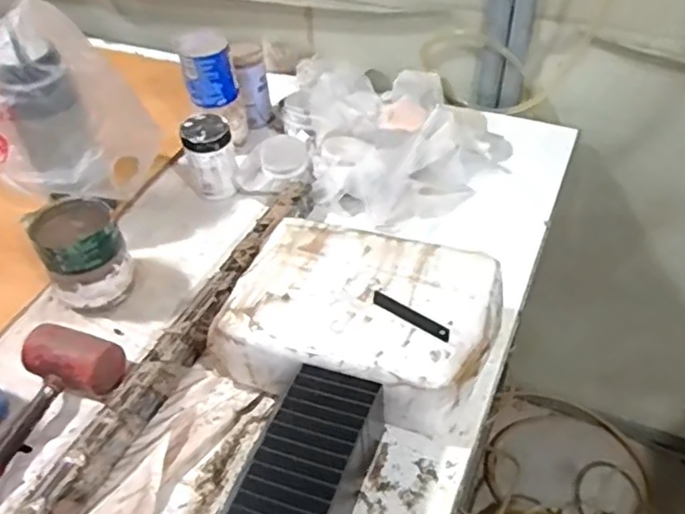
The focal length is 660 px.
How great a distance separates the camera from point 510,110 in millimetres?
1117

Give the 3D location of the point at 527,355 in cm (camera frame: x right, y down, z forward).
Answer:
(41.8, 22.5, 145.7)

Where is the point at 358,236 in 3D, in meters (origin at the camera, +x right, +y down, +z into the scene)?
(0.019, -0.021, 0.767)

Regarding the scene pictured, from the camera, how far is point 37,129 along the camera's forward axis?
85.7 cm

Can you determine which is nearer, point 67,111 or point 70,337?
point 70,337

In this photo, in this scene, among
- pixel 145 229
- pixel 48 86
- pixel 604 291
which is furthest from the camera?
pixel 604 291

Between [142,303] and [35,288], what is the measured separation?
166 millimetres

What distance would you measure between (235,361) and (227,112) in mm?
477

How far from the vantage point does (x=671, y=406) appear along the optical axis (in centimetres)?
147.9

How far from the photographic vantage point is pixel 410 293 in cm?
71.0

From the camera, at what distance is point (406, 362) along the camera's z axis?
649 mm

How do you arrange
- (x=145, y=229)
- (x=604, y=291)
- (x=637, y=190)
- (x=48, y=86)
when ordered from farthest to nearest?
1. (x=604, y=291)
2. (x=637, y=190)
3. (x=145, y=229)
4. (x=48, y=86)

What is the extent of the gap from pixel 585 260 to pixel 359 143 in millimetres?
572

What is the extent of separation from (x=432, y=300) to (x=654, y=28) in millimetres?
583

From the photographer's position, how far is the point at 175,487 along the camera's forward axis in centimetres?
67.6

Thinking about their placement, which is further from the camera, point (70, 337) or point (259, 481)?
point (70, 337)

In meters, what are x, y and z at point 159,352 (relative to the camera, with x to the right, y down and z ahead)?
(-0.208, 0.111, 0.745)

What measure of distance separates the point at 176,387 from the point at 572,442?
1.10 m

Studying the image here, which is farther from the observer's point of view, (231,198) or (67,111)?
(231,198)

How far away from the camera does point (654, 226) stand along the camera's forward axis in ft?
3.89

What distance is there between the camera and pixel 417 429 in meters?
0.69

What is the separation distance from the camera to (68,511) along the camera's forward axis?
0.64 meters

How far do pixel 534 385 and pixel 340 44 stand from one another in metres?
0.87
